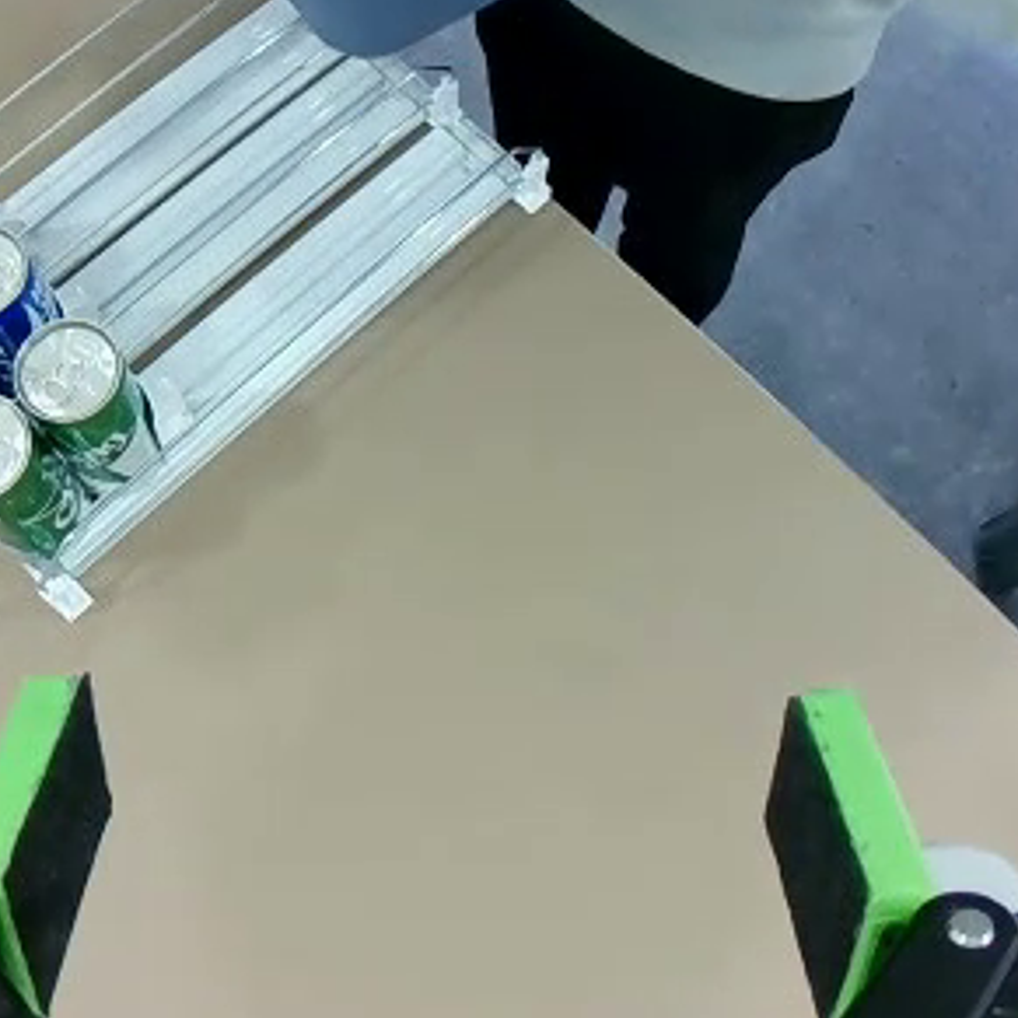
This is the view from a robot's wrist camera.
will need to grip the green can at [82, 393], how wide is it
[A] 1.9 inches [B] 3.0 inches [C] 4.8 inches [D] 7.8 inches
[A] 1.9 inches
